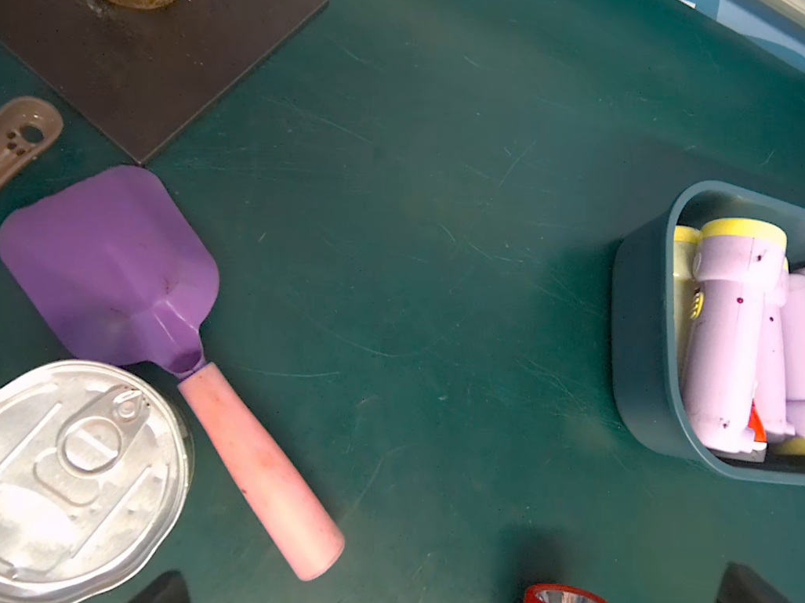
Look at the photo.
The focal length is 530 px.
Suppose the lavender yellow-headed flashlights was the goal and the gripper had been traveling to the right as the camera sees it. Has it stopped short or overshot?
(A) stopped short
(B) overshot
A

If you ran np.fliplr on the photo, which side would the lavender yellow-headed flashlights appear on, right or left?
(A) left
(B) right
A

